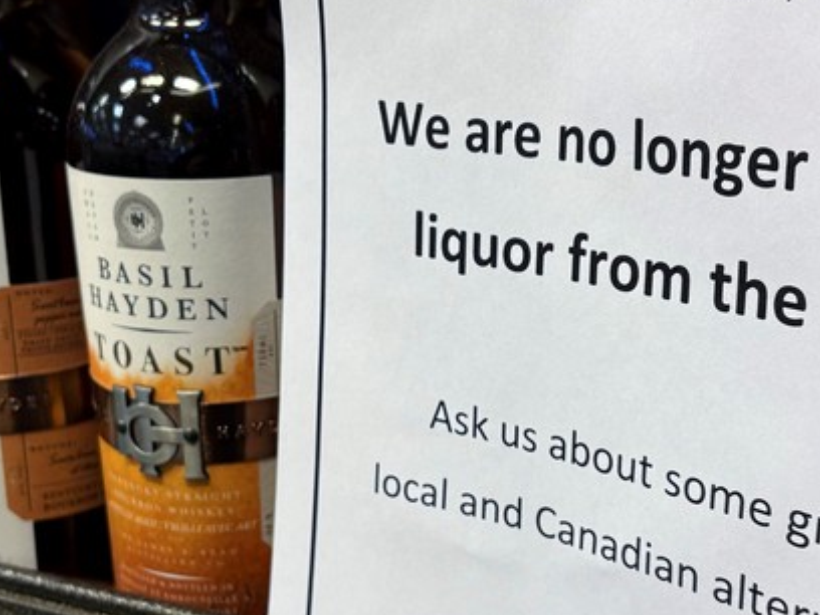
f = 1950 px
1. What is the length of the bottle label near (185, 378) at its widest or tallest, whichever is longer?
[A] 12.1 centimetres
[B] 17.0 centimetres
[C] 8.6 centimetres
A
